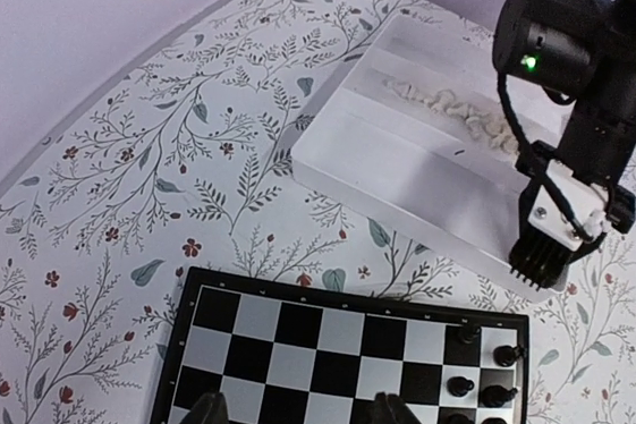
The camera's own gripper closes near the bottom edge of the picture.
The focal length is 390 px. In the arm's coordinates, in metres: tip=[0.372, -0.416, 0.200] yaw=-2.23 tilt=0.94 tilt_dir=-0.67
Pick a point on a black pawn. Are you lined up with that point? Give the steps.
Black pawn: pixel (495, 396)
Going straight down, the gripper lands at: (298, 409)
Error right in the picture ≈ 0.149 m
Error up in the picture ≈ -0.003 m
Picture right, in the arm's axes = (cos(yaw), sin(yaw)) = (cos(-2.23), sin(-2.23)) = (-0.612, -0.790)
Picture up, in the arm's axes = (-sin(yaw), cos(yaw)) = (0.790, -0.612)
Move = error right × picture right + error up × picture up = 0.149 × (-0.612, -0.790) + (-0.003) × (0.790, -0.612) = (-0.094, -0.116) m
Goal = tip + move = (0.372, -0.416) + (-0.094, -0.116) = (0.278, -0.532) m
Length of the move = √((-0.094)² + (-0.116)²) = 0.149 m
Lined up (within 0.02 m)? 0.149 ≥ 0.02, so no
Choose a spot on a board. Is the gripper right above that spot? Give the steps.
Board: pixel (298, 357)
Going straight down, the gripper lands at: (298, 409)
Error right in the picture ≈ 0.001 m
Error up in the picture ≈ 0.038 m
Picture right, in the arm's axes = (cos(yaw), sin(yaw)) = (cos(-2.23), sin(-2.23)) = (-0.612, -0.790)
Picture up, in the arm's axes = (-sin(yaw), cos(yaw)) = (0.790, -0.612)
Move = error right × picture right + error up × picture up = 0.001 × (-0.612, -0.790) + 0.038 × (0.790, -0.612) = (0.029, -0.024) m
Goal = tip + move = (0.372, -0.416) + (0.029, -0.024) = (0.401, -0.440) m
Length of the move = √(0.029² + (-0.024)²) = 0.038 m
Lined up (within 0.02 m)? 0.038 ≥ 0.02, so no
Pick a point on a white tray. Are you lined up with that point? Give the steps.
White tray: pixel (401, 163)
Going straight down, the gripper lands at: (298, 409)
Error right in the picture ≈ 0.101 m
Error up in the picture ≈ 0.216 m
Picture right, in the arm's axes = (cos(yaw), sin(yaw)) = (cos(-2.23), sin(-2.23)) = (-0.612, -0.790)
Picture up, in the arm's axes = (-sin(yaw), cos(yaw)) = (0.790, -0.612)
Move = error right × picture right + error up × picture up = 0.101 × (-0.612, -0.790) + 0.216 × (0.790, -0.612) = (0.109, -0.212) m
Goal = tip + move = (0.372, -0.416) + (0.109, -0.212) = (0.481, -0.628) m
Length of the move = √(0.109² + (-0.212)²) = 0.238 m
Lined up (within 0.02 m)? 0.238 ≥ 0.02, so no
